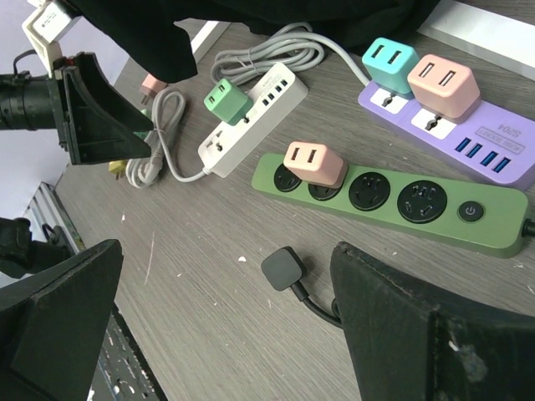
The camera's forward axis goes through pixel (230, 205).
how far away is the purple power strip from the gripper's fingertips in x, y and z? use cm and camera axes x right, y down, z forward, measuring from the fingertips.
(20.1, -6.3, 11.4)
